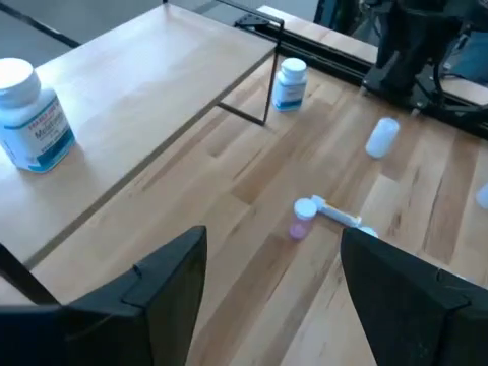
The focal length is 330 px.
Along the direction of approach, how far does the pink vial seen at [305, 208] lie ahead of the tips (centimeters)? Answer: 26.3 cm.
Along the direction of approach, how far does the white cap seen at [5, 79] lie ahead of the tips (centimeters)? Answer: 14.4 cm.
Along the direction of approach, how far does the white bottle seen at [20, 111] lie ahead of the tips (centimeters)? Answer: 14.8 cm.
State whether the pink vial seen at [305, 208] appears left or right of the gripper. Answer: Right.
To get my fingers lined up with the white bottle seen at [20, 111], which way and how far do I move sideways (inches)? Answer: 7.1 in to the left.
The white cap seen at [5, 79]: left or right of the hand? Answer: Left.
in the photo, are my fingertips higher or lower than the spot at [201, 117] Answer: Lower.
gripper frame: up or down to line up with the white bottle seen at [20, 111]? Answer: Up.
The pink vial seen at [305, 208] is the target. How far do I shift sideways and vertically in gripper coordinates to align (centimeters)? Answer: 5.5 cm to the right / 10.4 cm down.
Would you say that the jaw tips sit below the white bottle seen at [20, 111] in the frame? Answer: Yes.
